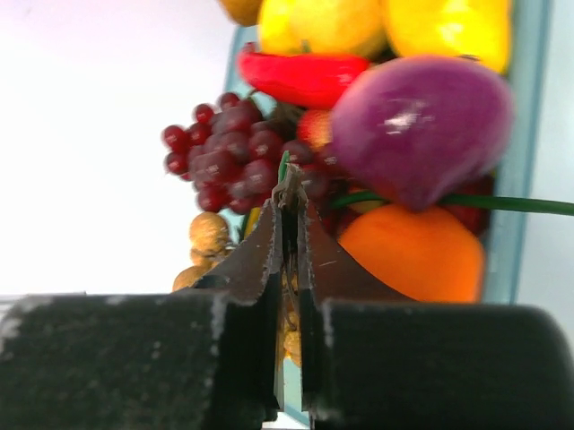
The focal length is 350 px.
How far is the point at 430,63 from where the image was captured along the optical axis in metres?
0.155

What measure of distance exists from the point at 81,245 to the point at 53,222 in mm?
74

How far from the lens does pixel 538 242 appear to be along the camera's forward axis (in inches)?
8.51

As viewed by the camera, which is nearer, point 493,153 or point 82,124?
point 493,153

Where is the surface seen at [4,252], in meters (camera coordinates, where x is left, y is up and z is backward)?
(0.423, -0.053, -0.511)

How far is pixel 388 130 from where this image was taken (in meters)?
0.153

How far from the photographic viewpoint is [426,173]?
0.508 feet

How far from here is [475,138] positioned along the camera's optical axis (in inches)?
5.85

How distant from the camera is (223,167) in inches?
9.45

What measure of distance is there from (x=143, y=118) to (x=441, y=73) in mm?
370

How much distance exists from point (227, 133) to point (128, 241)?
17.15 inches

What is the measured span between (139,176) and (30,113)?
152 mm

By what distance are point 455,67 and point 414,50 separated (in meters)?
0.058

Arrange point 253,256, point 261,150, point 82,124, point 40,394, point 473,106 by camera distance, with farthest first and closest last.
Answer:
point 82,124, point 261,150, point 473,106, point 253,256, point 40,394

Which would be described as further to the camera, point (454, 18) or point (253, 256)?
point (454, 18)

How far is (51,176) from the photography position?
437mm

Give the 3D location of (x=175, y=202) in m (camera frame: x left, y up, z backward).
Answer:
(0.177, 0.022, -0.536)

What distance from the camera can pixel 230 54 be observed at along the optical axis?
398 mm

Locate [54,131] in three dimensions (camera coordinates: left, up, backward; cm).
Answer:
(26.6, 9.6, -39.0)

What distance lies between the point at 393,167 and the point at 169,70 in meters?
0.322

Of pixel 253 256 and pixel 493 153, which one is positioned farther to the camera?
pixel 493 153

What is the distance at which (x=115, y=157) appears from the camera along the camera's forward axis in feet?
1.481

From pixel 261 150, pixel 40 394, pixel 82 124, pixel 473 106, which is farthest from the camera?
pixel 82 124
